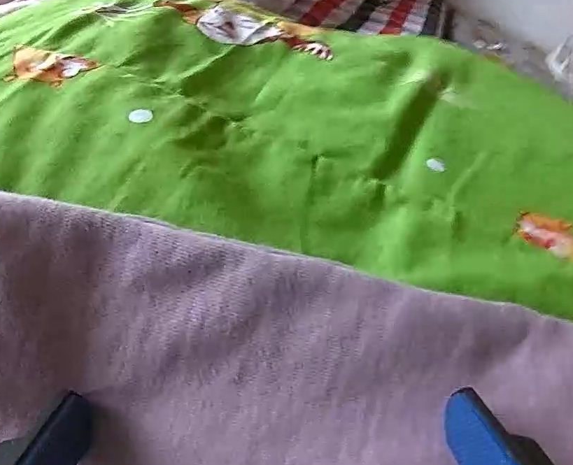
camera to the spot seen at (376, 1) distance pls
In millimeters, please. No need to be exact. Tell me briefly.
Somewhere near 987 mm.

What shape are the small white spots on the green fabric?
The white spots are roughly round or oval.

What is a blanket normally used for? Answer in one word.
Warmth

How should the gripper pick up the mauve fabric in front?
Pinch a fold of it gently between the fingers and lift slowly so it doesn't slip or stretch.

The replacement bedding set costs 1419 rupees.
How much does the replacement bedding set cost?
The replacement bedding set costs 1419 rupees.

